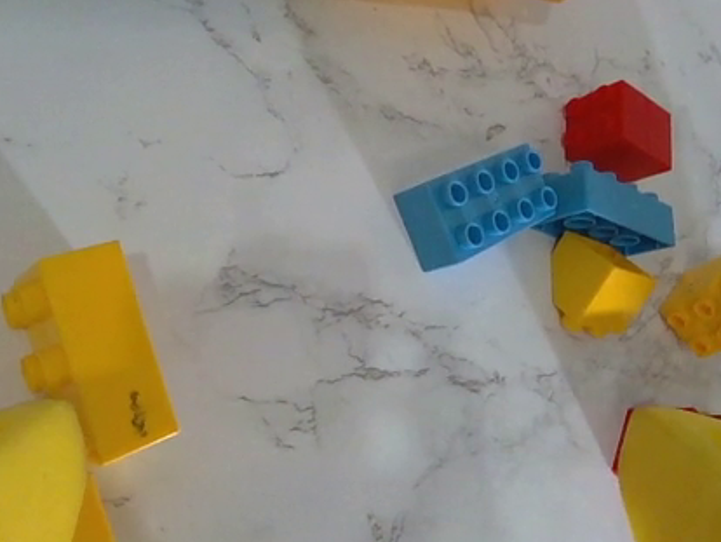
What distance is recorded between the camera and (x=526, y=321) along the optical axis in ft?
0.940

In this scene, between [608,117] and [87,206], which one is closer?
[87,206]

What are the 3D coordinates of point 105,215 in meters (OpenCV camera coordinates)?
(-0.072, -0.016, 0.190)

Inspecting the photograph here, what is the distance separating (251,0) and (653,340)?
0.247 m

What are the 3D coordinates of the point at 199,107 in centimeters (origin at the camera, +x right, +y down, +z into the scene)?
(-5.1, -5.2, 21.4)

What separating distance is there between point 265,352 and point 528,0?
227 mm

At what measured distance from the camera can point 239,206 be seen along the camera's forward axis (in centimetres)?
21.6

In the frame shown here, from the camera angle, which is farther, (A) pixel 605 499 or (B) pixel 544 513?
(A) pixel 605 499

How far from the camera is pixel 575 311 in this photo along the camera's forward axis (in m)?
0.289

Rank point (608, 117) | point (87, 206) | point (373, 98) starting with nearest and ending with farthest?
point (87, 206) < point (373, 98) < point (608, 117)

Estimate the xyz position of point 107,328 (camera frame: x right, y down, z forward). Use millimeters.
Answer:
(-58, 13, 156)

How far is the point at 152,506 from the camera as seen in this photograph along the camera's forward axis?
0.186m

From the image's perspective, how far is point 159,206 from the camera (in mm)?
200

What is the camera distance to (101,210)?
0.623 ft

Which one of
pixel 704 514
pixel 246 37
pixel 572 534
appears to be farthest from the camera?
pixel 572 534

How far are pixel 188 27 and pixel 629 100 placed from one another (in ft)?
0.655

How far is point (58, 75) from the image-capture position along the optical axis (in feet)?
0.619

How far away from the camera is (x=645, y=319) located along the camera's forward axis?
337 mm

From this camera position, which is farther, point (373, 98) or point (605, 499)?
point (605, 499)

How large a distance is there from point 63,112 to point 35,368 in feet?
0.239

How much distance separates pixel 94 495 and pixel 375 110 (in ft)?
0.548

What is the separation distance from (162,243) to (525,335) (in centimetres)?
15.6

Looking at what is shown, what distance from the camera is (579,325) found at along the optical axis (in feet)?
0.951
